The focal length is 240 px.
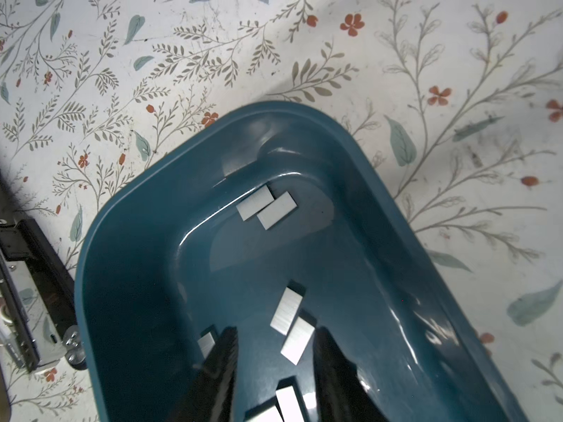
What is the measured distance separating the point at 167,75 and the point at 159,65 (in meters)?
0.01

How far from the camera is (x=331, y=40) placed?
0.18m

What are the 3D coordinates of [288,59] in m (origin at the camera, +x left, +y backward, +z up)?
(-0.005, -0.184, 0.111)

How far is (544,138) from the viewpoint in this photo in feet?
0.46

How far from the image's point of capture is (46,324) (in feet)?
0.60

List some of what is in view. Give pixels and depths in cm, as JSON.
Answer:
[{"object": "teal tray", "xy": [115, 255], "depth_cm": 14.1}]

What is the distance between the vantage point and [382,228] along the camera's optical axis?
106mm

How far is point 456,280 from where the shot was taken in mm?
142

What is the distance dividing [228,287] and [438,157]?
0.16 metres

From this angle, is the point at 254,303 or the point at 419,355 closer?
the point at 419,355

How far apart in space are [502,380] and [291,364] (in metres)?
0.11

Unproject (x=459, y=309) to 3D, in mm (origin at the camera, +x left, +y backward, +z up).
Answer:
(-61, -84, -32)

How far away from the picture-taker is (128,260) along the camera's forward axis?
0.490ft

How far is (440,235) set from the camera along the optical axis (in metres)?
0.15

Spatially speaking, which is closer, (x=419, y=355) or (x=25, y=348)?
(x=419, y=355)

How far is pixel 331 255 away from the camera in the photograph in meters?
0.16

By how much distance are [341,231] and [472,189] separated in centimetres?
8.0

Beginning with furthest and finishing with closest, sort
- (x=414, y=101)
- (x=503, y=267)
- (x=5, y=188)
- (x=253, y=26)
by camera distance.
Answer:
(x=5, y=188) > (x=253, y=26) > (x=414, y=101) > (x=503, y=267)
